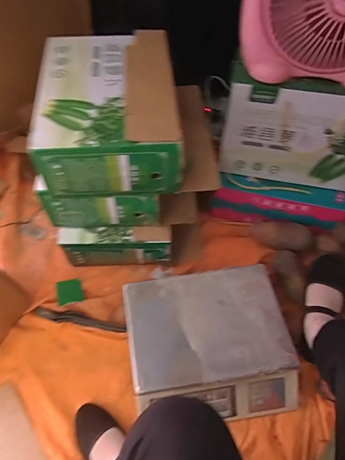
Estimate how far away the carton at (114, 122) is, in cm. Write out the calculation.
Endpoints: (104, 36), (104, 194)
Physical size ≈ 32.6 cm
Size in pixels = 194 - 36 = 158 px
Focal length ≈ 330 px
Depth = focal length · physical size / size in pixels = 330 · 32.6 / 158 = 68.1 cm
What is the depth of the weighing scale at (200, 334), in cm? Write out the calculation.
Endpoints: (128, 347), (294, 347)
Physical size ≈ 36.2 cm
Size in pixels = 294 - 128 = 166 px
Depth = focal length · physical size / size in pixels = 330 · 36.2 / 166 = 72.0 cm
